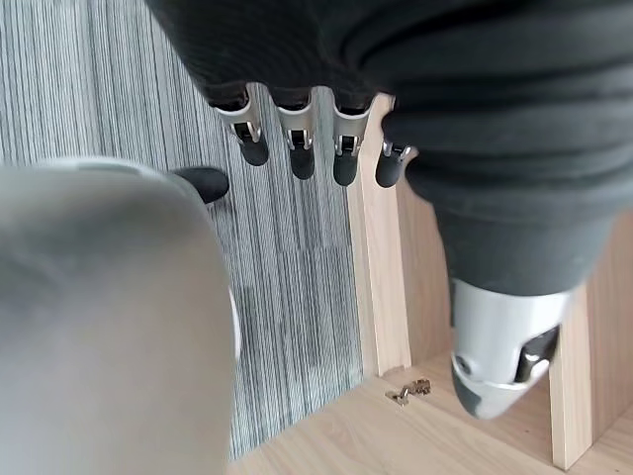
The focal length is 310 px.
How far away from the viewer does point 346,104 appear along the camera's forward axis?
124 millimetres

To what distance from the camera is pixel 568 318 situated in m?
0.391

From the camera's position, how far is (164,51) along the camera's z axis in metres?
0.600

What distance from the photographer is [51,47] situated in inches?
20.23

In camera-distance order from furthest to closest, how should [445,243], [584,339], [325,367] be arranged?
[325,367] → [584,339] → [445,243]

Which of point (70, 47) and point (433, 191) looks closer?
point (433, 191)

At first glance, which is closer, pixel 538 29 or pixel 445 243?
pixel 538 29

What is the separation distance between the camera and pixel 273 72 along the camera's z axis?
0.079 metres

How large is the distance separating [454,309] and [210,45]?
0.084 metres

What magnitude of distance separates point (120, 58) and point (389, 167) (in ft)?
2.126

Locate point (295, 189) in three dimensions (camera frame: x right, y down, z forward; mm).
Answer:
(-65, -152, 725)

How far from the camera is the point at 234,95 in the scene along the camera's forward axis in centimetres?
10.5

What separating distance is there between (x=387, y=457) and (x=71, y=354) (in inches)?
20.08

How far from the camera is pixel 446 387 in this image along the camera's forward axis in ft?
2.140

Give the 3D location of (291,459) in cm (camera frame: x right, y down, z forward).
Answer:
(-5.7, 37.0, 56.1)

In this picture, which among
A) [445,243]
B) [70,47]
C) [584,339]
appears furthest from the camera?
[70,47]

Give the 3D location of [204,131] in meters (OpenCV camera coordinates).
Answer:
(-0.240, -0.248, 0.629)

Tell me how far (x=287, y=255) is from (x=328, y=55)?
0.648 metres

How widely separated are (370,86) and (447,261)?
42mm

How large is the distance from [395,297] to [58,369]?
0.692 metres

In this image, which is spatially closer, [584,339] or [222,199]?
[584,339]

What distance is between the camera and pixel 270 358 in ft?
2.219

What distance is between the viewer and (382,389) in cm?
70.1
